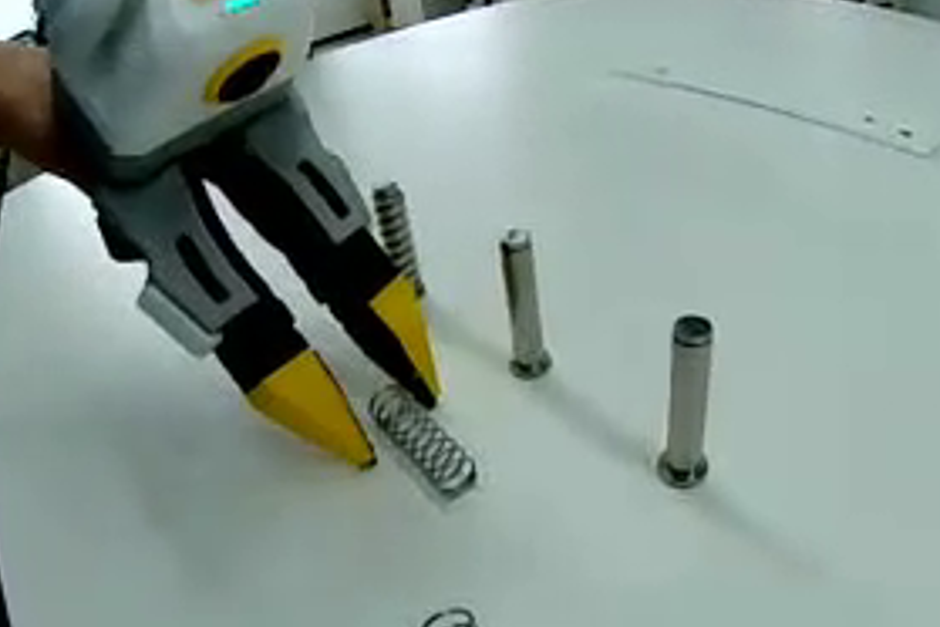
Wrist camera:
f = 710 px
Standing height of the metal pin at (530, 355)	6cm
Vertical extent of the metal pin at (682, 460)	6cm
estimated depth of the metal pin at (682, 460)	22cm
